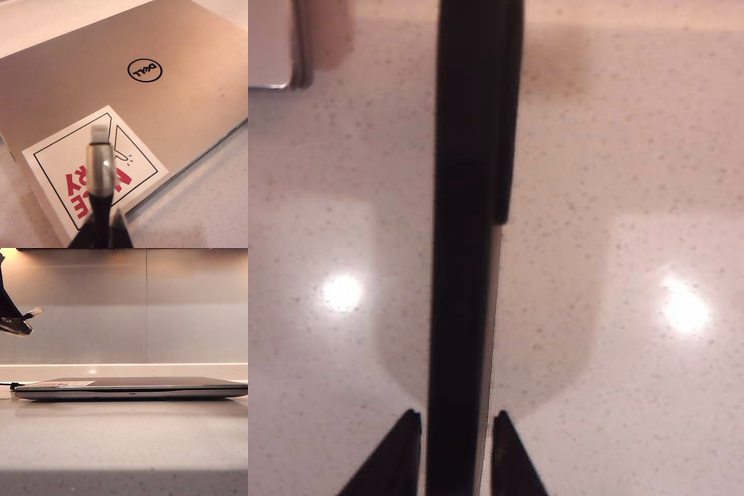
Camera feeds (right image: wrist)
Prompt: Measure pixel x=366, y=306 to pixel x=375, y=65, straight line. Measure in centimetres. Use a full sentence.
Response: The distance from pixel x=366, y=306 to pixel x=375, y=65 is 8.3 centimetres.

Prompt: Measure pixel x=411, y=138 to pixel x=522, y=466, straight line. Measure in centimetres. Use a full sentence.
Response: The distance from pixel x=411, y=138 to pixel x=522, y=466 is 10.8 centimetres.

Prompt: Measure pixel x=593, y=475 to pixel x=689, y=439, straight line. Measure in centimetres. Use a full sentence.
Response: The distance from pixel x=593, y=475 to pixel x=689, y=439 is 4.1 centimetres.

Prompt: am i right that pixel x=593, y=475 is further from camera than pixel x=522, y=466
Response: yes

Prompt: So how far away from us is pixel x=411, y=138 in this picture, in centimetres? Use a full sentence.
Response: The camera's distance to pixel x=411, y=138 comes out to 15.3 centimetres.

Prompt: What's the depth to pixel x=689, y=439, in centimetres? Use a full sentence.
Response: The range from the camera to pixel x=689, y=439 is 18.1 centimetres.

